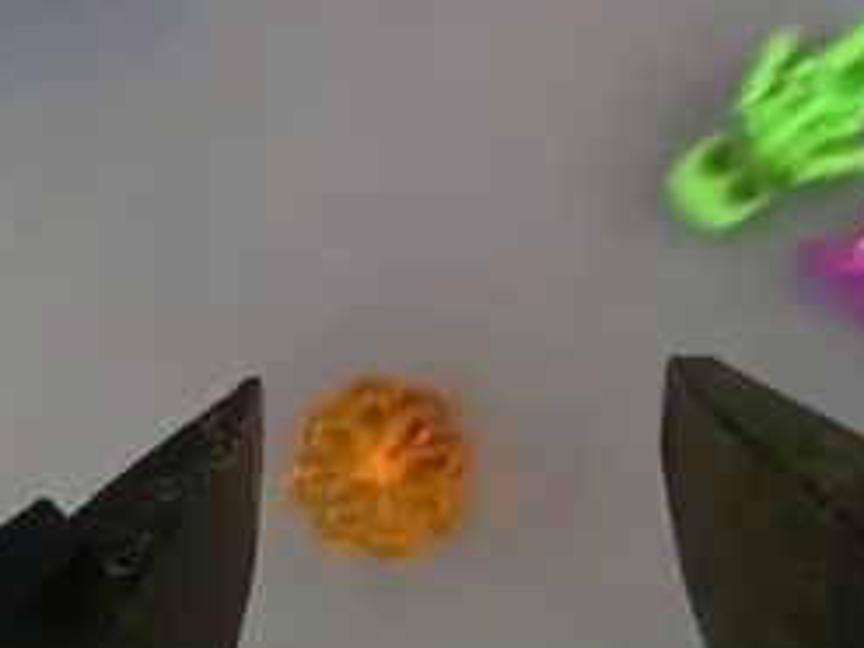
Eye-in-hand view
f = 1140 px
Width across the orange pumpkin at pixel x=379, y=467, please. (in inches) Width-wise, the orange pumpkin at pixel x=379, y=467 comes in at 0.9 in.
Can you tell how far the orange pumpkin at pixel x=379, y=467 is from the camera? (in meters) The estimated depth of the orange pumpkin at pixel x=379, y=467 from the camera is 0.143 m.
